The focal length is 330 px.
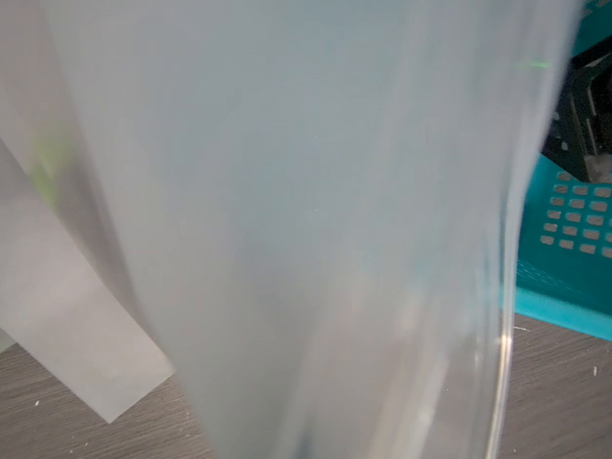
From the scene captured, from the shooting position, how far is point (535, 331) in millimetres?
341

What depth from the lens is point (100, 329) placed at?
22.5cm

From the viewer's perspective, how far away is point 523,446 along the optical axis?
35.2 cm

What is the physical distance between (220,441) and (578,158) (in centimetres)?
30.3

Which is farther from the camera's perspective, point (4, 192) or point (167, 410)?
point (167, 410)

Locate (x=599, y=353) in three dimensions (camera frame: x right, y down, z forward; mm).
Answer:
(279, 110, 366)

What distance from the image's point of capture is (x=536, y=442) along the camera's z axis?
0.355m

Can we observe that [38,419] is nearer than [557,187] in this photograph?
Yes

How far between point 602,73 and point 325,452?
0.279m

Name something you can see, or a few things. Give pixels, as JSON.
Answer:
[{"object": "zip-top bag", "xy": [296, 169]}]

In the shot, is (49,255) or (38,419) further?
(38,419)

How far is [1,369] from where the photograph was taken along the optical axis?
21.1 centimetres

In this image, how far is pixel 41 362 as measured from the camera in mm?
217

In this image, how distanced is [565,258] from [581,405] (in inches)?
6.51

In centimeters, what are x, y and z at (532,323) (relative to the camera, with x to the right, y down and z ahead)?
(20.5, 7.8, 33.9)

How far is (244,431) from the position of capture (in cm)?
7.1

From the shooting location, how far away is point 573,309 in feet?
0.669

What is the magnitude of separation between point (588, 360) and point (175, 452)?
386mm
